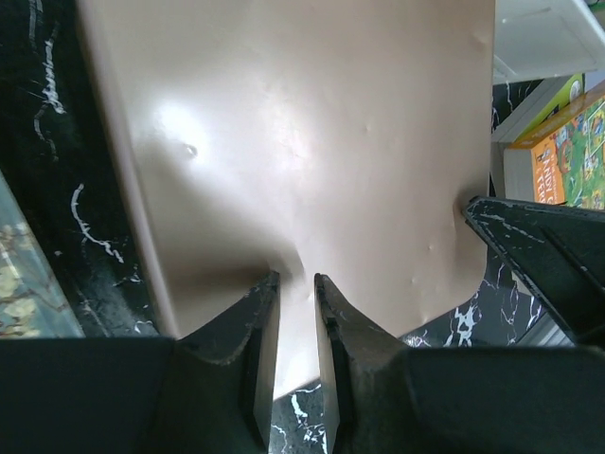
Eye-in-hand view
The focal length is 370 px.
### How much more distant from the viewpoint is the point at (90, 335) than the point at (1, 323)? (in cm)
2

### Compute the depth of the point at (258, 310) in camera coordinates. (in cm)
10

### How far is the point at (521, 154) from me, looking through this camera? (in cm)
28

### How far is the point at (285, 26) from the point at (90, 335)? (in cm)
16

